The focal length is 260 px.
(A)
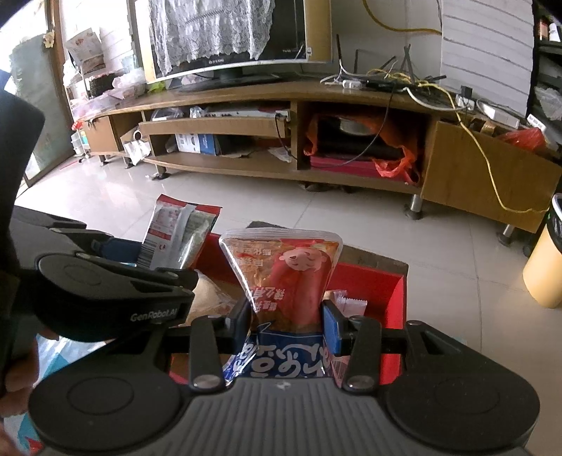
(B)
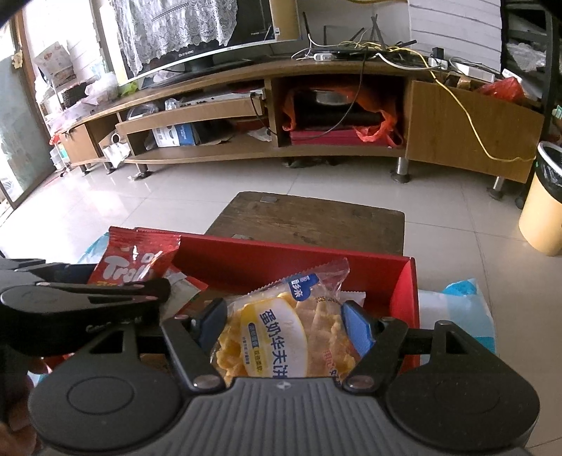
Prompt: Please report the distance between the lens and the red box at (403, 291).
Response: around 18.8 cm

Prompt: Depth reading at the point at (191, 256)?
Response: around 24.3 cm

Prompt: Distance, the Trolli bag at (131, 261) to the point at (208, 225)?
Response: around 60.0 cm

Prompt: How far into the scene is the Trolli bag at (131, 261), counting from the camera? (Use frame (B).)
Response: around 18.9 cm

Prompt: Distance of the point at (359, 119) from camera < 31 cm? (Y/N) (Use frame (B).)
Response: N

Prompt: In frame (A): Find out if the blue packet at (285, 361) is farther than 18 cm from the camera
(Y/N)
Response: N

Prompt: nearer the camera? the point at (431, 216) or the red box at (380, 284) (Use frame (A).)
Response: the red box at (380, 284)

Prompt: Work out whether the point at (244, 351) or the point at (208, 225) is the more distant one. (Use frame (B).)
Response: the point at (208, 225)

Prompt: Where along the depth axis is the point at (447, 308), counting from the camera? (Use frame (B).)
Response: around 21.9 cm

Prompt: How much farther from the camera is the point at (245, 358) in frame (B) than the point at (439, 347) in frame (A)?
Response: 5.1 cm

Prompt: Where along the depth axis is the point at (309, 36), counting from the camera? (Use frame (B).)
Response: around 65.1 cm

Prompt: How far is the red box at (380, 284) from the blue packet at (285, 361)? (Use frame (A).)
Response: around 18.7 cm

